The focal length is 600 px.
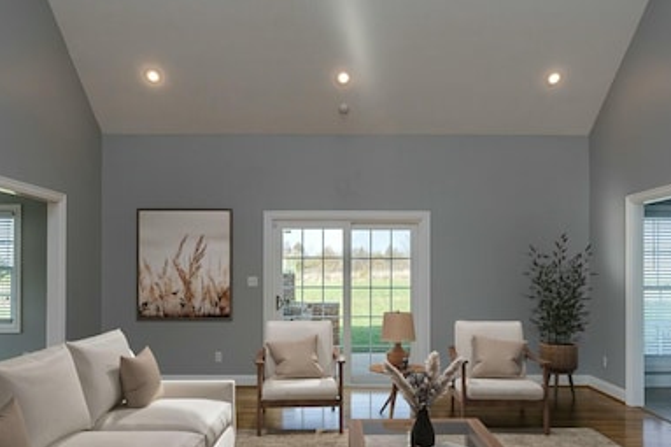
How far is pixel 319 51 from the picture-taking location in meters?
6.13

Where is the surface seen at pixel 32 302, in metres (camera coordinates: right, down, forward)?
(-3.33, 0.88, 6.62)

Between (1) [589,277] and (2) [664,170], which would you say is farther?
(1) [589,277]

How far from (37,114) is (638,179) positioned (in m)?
5.59

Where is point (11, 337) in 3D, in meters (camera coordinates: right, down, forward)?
(-3.57, 1.27, 6.61)

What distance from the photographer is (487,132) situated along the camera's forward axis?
274 inches

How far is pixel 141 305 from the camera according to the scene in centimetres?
678

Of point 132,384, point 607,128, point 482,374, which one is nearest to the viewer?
point 132,384

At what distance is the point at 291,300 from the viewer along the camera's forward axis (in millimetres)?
6873

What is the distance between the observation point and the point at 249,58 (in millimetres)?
6197

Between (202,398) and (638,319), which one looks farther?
(638,319)

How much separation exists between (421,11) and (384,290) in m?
2.97

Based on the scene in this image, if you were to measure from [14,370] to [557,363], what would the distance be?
4930 mm

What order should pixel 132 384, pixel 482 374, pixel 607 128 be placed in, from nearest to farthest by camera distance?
pixel 132 384, pixel 482 374, pixel 607 128

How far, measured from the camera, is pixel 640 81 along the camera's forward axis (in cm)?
579

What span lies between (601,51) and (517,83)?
837 millimetres

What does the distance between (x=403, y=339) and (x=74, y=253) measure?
139 inches

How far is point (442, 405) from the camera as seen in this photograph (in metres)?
5.72

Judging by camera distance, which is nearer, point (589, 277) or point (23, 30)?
point (23, 30)

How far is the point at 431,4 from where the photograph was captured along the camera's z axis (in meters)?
5.68

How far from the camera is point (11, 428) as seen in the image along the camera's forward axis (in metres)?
2.20

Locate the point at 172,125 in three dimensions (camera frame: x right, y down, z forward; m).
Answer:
(-1.83, -1.08, 6.91)

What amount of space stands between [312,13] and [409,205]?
2.32m
